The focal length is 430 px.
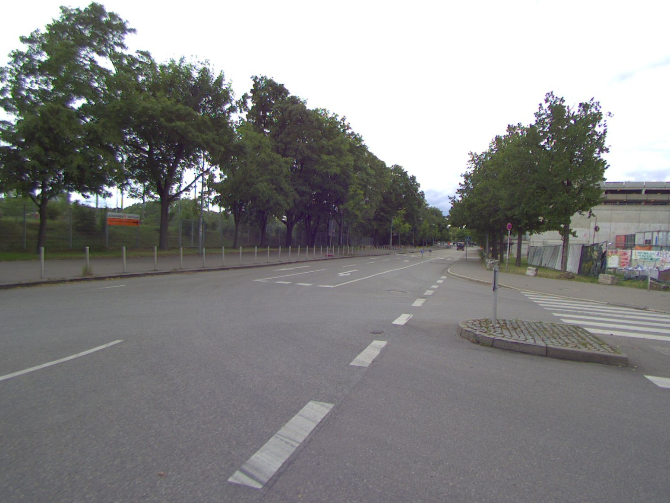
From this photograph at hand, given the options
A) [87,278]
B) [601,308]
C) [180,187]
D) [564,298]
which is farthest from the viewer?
[180,187]

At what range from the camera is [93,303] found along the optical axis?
937 cm

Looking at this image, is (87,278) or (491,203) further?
(491,203)

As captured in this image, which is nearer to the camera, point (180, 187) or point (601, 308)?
point (601, 308)

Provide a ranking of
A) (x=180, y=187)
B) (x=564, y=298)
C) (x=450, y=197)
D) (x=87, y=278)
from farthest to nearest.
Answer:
(x=450, y=197) > (x=180, y=187) > (x=564, y=298) > (x=87, y=278)

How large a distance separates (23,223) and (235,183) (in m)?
14.6

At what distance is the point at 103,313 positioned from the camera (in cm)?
813

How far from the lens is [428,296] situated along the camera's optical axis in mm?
12513

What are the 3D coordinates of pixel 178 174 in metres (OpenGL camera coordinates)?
(-11.54, 5.45, -30.95)

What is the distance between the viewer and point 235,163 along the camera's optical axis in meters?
30.7

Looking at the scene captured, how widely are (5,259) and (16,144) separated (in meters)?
5.64

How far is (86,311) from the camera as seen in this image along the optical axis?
834 cm

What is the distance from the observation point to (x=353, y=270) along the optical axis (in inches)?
865

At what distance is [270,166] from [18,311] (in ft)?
83.3

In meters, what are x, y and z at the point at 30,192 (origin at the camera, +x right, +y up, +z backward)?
(-13.29, 2.45, -18.08)

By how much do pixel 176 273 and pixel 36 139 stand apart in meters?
9.33

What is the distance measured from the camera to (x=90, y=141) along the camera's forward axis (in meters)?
19.6

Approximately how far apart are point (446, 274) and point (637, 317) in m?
12.2

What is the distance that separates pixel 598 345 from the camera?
657 cm

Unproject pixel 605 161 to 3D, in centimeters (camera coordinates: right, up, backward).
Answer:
(1474, 469, -2379)

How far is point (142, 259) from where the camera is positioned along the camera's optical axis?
19969 mm

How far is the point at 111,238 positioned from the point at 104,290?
17.3 m
